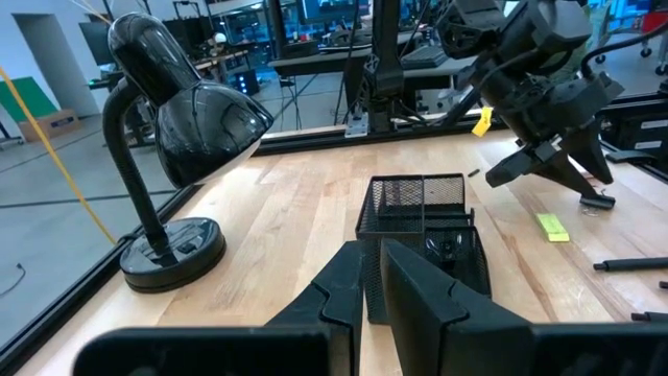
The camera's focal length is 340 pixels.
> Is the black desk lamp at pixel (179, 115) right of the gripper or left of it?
left
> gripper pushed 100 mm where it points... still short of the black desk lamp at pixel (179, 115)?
Yes.
